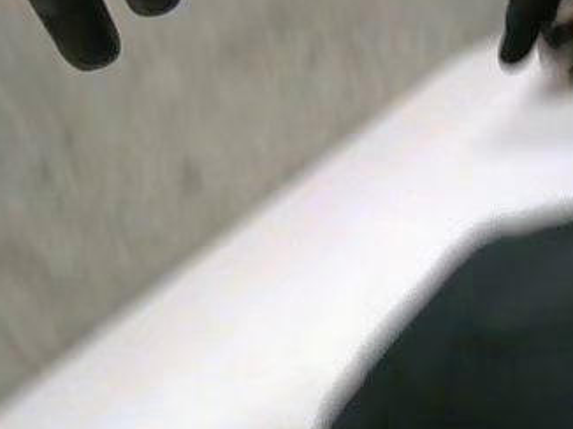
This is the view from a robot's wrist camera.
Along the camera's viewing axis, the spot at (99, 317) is 0.654 meters out.
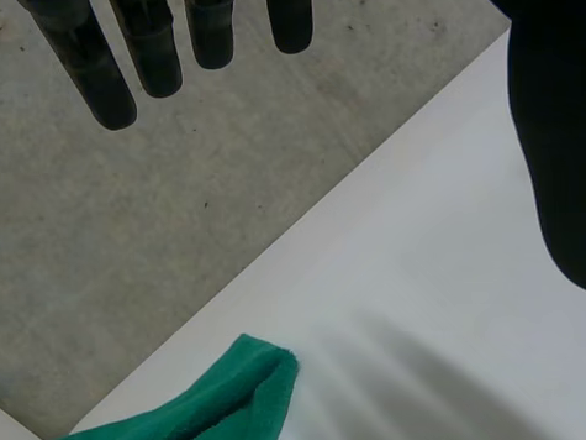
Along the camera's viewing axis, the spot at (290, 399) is 0.330 meters out.
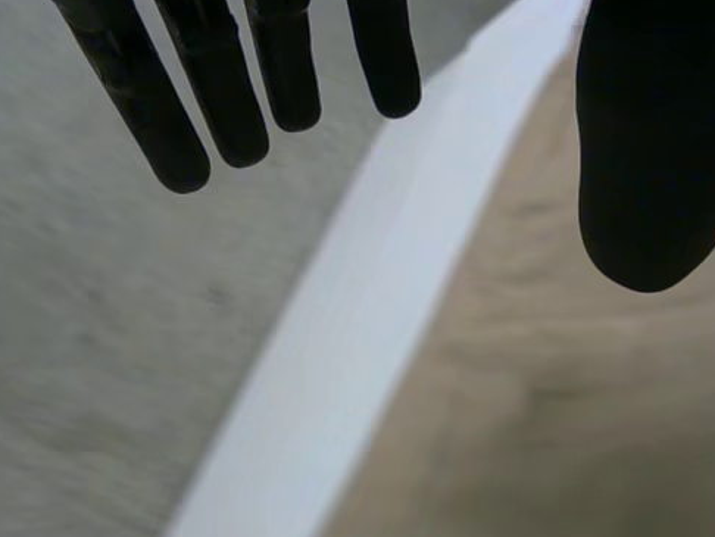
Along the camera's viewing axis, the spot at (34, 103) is 0.559 meters out.
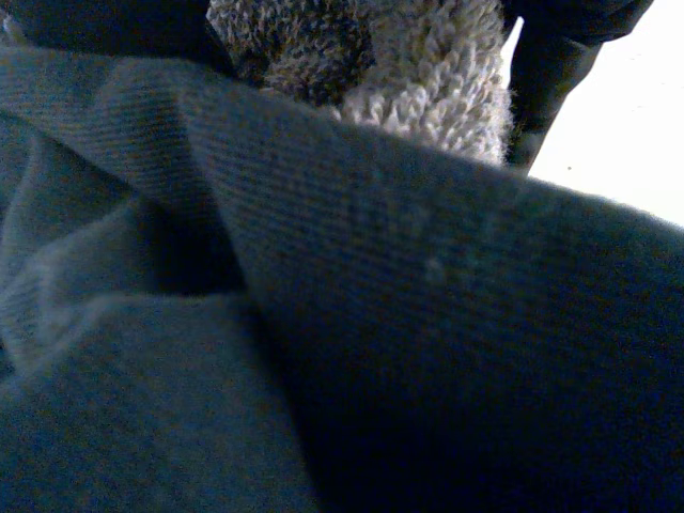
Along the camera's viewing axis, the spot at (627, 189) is 0.501 meters out.
